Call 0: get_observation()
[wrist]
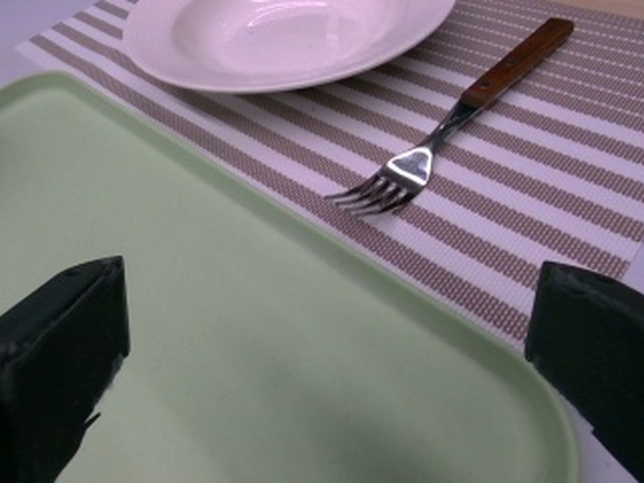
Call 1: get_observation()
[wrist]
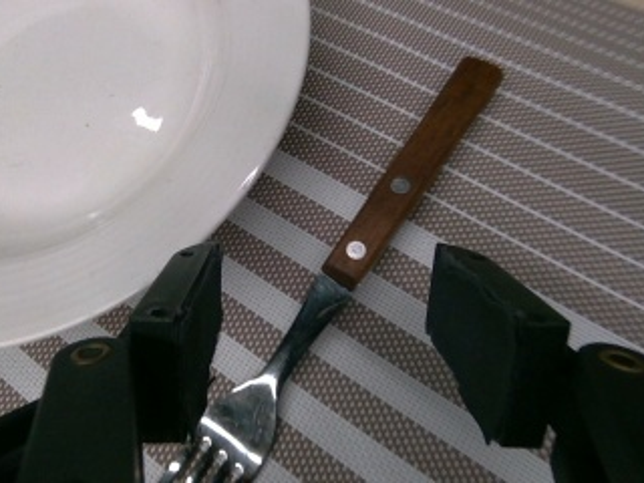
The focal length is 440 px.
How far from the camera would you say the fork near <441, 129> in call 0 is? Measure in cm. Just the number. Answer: 23.3
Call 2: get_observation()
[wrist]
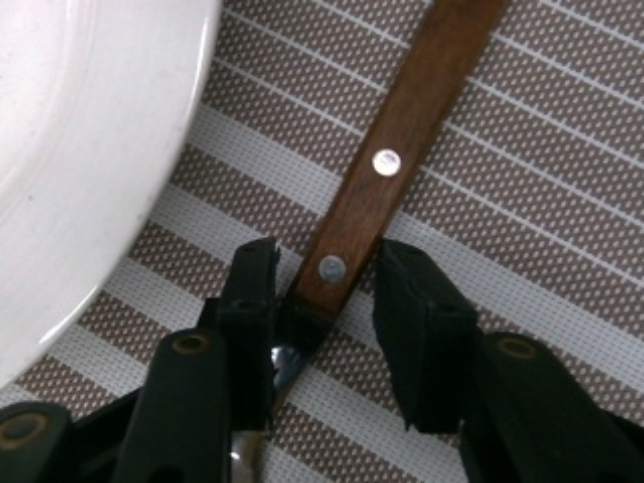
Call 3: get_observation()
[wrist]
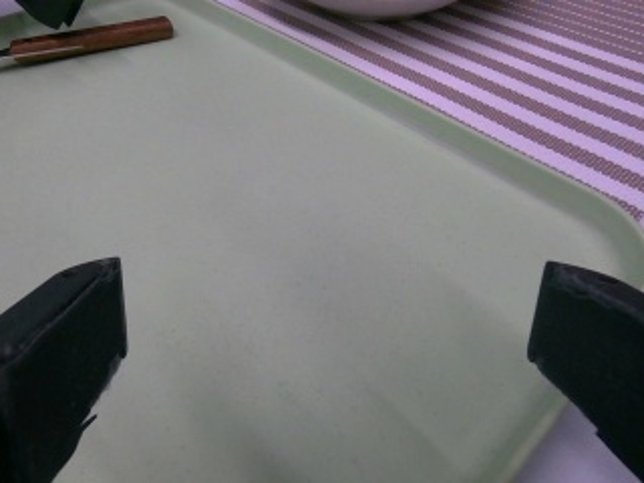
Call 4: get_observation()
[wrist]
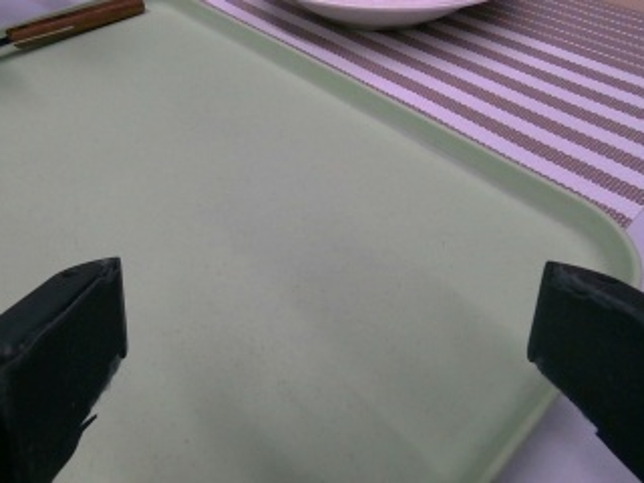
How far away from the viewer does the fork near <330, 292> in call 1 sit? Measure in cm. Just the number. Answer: 14.9
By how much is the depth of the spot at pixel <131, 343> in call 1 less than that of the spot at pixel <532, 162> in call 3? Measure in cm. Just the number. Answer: 12.4
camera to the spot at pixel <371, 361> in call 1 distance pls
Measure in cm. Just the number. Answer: 14.6
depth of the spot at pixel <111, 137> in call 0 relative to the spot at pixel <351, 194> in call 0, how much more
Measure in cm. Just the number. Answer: 4.1
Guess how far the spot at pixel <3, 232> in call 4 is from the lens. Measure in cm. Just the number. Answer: 17.8
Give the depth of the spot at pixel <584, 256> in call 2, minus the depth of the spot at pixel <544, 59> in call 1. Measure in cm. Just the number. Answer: -6.5
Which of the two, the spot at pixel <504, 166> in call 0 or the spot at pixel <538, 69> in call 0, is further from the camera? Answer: spot at pixel <538, 69> in call 0
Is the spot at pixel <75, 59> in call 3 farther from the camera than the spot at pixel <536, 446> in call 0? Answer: yes
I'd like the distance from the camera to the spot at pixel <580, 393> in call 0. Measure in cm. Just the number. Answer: 8.2
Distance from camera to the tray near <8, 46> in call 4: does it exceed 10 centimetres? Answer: yes
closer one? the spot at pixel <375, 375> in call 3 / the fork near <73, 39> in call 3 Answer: spot at pixel <375, 375> in call 3
